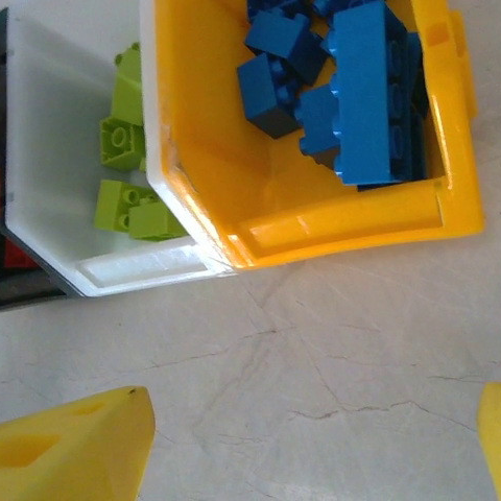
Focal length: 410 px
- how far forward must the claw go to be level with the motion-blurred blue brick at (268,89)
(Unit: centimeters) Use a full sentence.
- Projected onto the approach axis, the distance from the fingertips to the motion-blurred blue brick at (268,89) comes to 15.5 cm.
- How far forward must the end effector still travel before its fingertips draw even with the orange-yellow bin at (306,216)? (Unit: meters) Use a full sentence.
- For the fingertips to be even with the orange-yellow bin at (306,216), the arm must advance 0.101 m.
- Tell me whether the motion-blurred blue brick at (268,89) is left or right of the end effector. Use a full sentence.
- To grasp the motion-blurred blue brick at (268,89), the jaws have to slide left.
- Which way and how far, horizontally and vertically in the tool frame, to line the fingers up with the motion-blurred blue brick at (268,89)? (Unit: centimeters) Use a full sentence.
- In the gripper frame, pointing the fingers straight at the motion-blurred blue brick at (268,89) calls for a shift of 2.2 cm to the left and 5.5 cm up.
